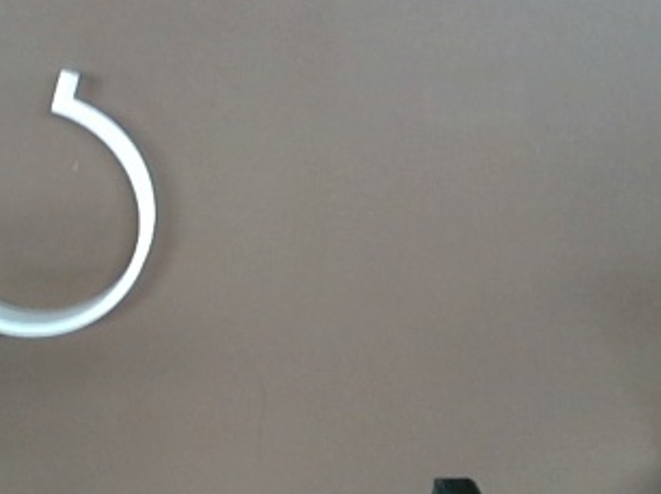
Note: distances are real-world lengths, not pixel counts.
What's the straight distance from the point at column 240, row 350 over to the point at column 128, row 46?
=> roughly 22.1 centimetres
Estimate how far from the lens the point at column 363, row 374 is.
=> 59.8 centimetres or so.
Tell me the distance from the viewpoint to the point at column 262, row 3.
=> About 52.9 centimetres from the camera.
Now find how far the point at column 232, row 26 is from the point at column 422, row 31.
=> Somewhere around 12.3 centimetres.
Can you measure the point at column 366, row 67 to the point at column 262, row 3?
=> 7.9 centimetres or so.
